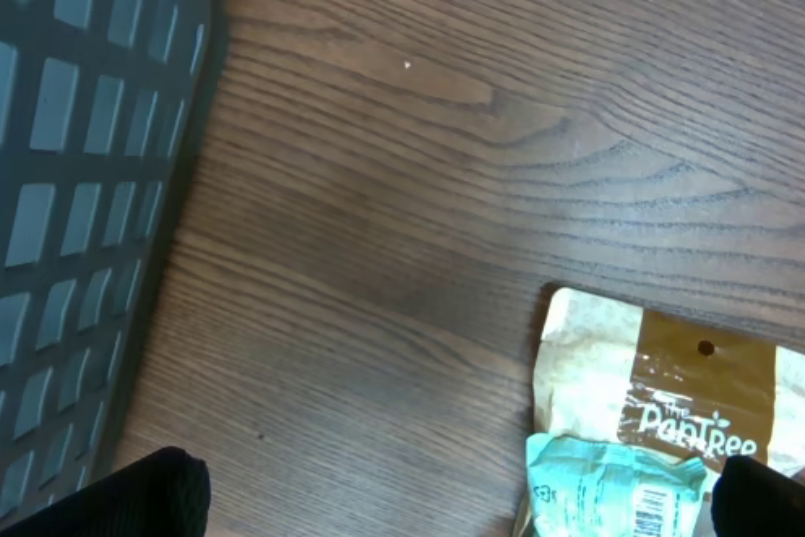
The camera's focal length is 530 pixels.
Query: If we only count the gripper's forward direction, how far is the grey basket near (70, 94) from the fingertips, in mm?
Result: 91 mm.
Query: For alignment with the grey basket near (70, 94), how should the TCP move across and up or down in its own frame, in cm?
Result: Left: 11.1 cm, then up: 5.7 cm.
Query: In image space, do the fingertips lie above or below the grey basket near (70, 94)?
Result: Below.
